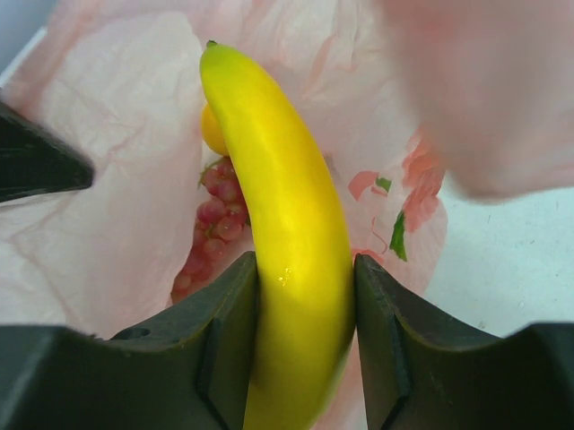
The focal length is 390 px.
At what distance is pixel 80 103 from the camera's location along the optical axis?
8.71 inches

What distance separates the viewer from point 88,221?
23.5cm

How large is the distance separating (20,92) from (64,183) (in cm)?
4.8

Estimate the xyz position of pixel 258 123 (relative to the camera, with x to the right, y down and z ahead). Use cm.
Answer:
(-0.9, -3.1, 13.2)

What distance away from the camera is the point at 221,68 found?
14.6cm

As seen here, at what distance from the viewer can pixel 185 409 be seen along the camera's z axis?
6.3 centimetres

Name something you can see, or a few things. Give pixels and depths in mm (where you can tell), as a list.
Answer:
- small yellow fruit [213,133]
- banana [277,161]: 127 mm

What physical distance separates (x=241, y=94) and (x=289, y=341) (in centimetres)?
8.5

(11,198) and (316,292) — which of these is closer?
(316,292)

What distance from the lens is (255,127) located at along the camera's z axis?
132 mm

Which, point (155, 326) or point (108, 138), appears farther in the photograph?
point (108, 138)

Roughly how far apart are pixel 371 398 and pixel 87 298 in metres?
0.192

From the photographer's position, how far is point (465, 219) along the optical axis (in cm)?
30.2

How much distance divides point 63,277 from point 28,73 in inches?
4.22

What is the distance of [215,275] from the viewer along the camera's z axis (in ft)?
1.053

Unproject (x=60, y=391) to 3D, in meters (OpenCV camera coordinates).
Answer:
(-0.021, 0.016, 0.037)

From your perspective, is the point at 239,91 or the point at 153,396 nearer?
the point at 153,396

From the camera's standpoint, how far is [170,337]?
0.072m
